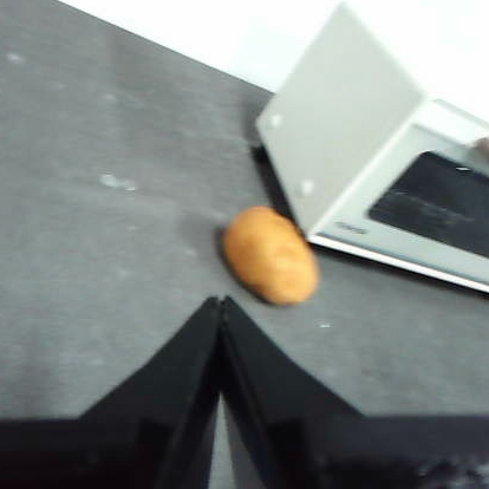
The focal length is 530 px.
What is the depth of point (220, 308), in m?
0.12
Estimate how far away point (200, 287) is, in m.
0.43
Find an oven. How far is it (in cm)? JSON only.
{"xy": [423, 197], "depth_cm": 51.0}
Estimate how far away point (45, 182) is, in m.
0.42
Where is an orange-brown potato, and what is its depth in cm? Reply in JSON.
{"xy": [269, 256], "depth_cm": 43.8}
